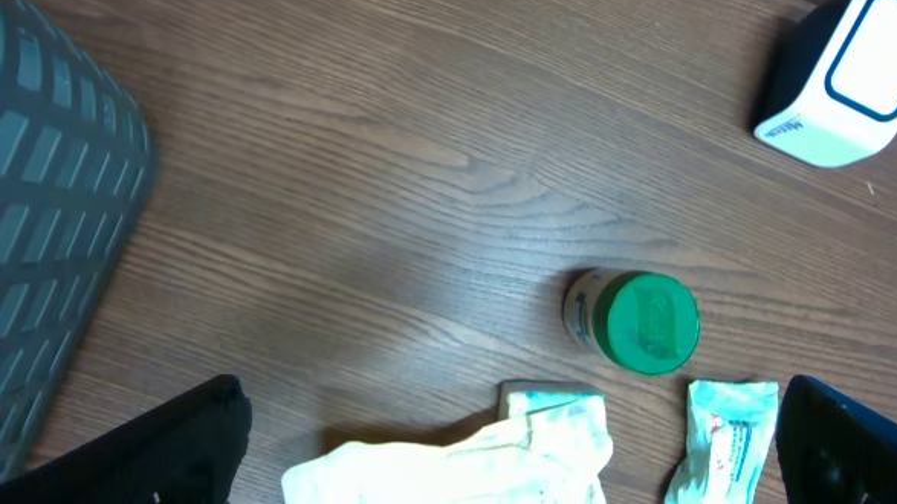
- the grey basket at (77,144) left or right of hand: left
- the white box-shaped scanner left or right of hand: right
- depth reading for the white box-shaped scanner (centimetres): 36.4
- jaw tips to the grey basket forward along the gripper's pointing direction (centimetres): 14.6
